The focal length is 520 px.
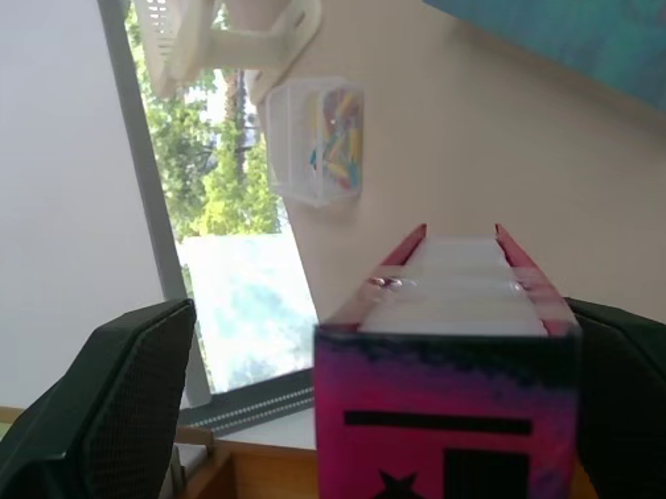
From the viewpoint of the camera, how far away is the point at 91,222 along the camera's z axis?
2.043 ft

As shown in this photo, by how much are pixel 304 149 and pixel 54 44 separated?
0.398m

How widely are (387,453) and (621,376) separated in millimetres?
38

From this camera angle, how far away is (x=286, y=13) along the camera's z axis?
47.6cm

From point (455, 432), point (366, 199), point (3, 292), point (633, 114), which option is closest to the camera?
point (455, 432)

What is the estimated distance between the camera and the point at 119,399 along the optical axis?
6.5cm

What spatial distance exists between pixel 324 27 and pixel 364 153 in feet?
0.367

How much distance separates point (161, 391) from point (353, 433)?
0.121 feet

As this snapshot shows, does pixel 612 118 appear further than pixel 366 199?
No

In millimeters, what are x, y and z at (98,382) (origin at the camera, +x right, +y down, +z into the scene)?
(-30, 17, 65)

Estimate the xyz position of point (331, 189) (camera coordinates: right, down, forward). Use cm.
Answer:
(-0.2, -5.1, 45.3)

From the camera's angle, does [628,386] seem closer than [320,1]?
Yes

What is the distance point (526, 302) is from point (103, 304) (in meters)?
0.615

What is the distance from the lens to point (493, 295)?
7.4cm

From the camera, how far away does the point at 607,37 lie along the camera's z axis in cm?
22.5

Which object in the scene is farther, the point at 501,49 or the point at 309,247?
the point at 309,247

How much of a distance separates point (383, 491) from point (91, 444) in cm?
3.5

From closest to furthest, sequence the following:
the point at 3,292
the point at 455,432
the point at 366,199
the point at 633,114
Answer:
the point at 455,432 → the point at 633,114 → the point at 366,199 → the point at 3,292

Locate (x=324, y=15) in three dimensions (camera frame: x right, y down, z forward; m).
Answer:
(-0.007, -0.188, 0.428)

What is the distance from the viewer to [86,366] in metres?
0.068

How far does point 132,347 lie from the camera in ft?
0.236

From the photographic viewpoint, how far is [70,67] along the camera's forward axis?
0.637m

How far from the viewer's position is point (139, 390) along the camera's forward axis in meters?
0.072
